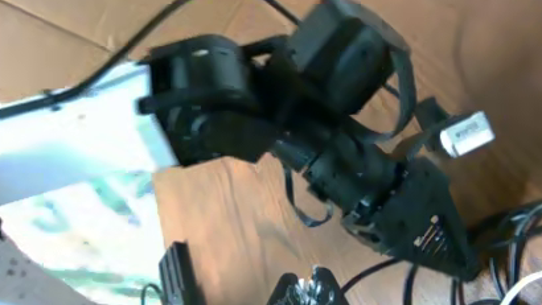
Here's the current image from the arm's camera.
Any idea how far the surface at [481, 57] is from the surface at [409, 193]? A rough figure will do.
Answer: approximately 199 mm
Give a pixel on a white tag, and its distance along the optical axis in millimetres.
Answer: [465, 131], 314 mm
